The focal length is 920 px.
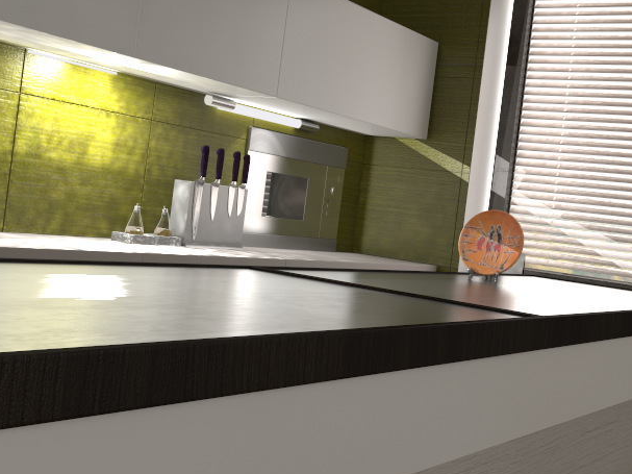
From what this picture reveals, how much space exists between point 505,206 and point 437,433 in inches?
113

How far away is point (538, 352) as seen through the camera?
1.51 metres

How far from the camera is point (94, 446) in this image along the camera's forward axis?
77 cm

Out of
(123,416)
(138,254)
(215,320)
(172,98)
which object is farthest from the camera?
(172,98)

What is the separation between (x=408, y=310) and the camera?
1398mm

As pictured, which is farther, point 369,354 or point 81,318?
point 369,354

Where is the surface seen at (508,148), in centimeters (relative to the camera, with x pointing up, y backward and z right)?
(39, -401, 85)

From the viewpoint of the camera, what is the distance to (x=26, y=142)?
2.83m

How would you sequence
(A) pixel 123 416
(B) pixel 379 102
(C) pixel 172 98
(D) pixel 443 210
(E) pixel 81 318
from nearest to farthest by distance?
(A) pixel 123 416, (E) pixel 81 318, (C) pixel 172 98, (B) pixel 379 102, (D) pixel 443 210

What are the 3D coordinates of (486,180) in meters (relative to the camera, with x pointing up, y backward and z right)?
(0.25, -4.08, 0.76)

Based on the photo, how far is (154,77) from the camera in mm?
3097

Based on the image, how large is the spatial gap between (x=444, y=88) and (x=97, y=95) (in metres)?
1.63

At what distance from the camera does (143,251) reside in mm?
2684

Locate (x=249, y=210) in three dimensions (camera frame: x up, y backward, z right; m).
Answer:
(0.10, -3.65, -0.26)

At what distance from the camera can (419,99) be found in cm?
396

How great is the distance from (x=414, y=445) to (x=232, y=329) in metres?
0.35

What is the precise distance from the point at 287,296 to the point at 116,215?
6.05 feet

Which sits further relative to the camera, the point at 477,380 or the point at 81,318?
the point at 477,380

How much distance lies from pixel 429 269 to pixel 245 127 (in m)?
1.01

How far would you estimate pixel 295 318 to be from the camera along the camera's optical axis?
3.76 ft

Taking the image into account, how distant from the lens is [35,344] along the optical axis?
2.54 feet

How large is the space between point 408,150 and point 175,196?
1.29 meters
